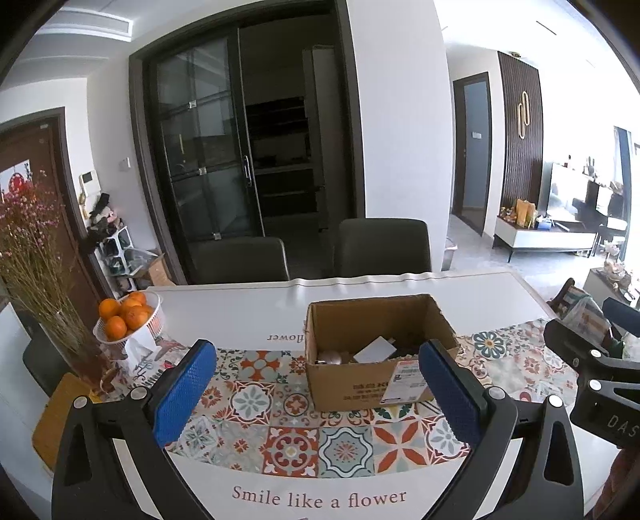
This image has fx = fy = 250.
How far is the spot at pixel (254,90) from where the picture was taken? 250.3 cm
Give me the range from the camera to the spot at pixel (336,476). 29.4 cm
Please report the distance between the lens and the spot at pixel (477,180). 300.3 cm
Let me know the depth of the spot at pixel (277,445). 35.0 cm
